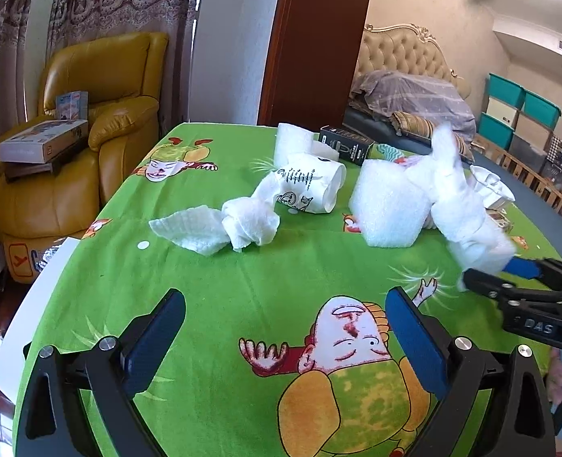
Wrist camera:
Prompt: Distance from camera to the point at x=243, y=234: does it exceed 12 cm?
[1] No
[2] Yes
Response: 2

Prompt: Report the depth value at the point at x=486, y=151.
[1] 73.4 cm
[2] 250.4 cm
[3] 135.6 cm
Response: 2

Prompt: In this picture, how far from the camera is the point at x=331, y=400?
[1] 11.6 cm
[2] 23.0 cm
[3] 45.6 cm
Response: 1

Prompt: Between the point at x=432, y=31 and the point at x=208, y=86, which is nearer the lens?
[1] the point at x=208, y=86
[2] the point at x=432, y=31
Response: 1

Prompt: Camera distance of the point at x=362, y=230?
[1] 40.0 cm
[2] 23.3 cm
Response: 2

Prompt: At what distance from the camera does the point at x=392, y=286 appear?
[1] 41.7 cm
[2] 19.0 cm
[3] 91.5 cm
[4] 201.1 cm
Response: 2

